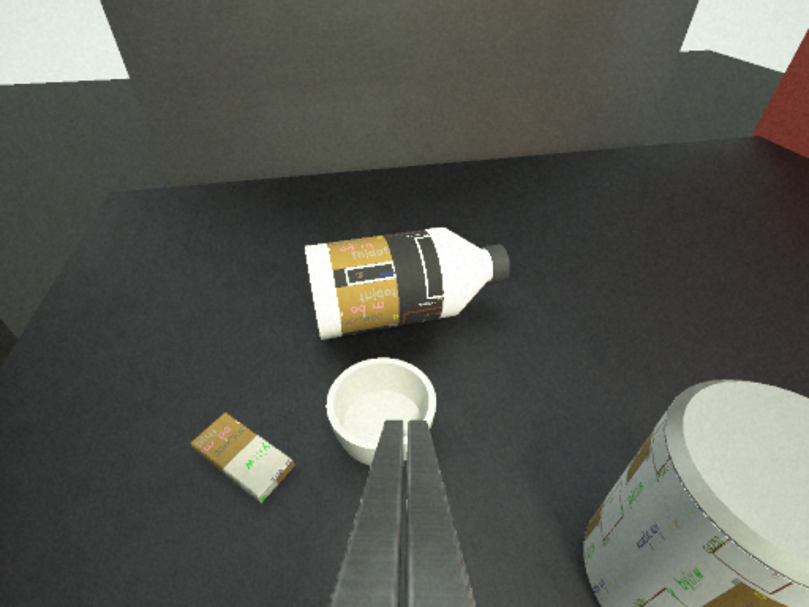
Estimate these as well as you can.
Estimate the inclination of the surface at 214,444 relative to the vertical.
90°

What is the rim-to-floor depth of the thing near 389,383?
2.4 centimeters

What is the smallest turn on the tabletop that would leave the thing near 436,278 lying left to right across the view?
15°

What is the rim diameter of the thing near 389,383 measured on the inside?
5.6 centimeters

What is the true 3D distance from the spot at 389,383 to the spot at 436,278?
7.8 centimeters

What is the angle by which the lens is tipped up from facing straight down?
48°

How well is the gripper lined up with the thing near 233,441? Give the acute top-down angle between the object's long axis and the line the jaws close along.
32°

